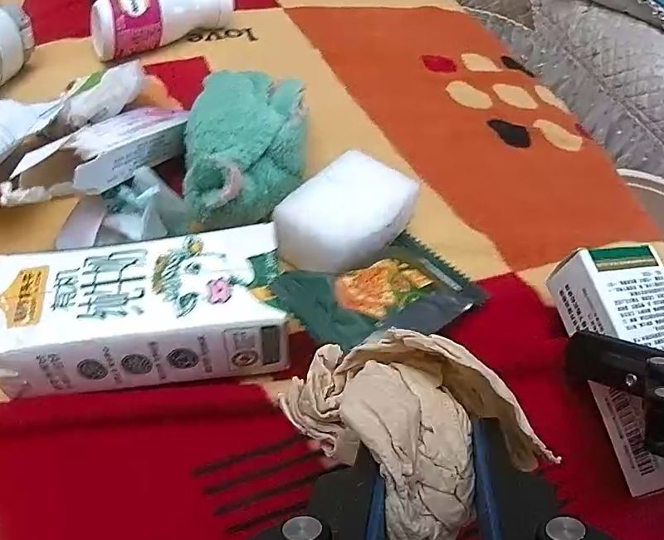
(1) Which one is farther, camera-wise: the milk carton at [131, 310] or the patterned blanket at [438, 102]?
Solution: the patterned blanket
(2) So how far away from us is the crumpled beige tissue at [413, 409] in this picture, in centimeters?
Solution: 10.7 centimeters
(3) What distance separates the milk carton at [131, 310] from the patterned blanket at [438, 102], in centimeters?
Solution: 25.4 centimeters
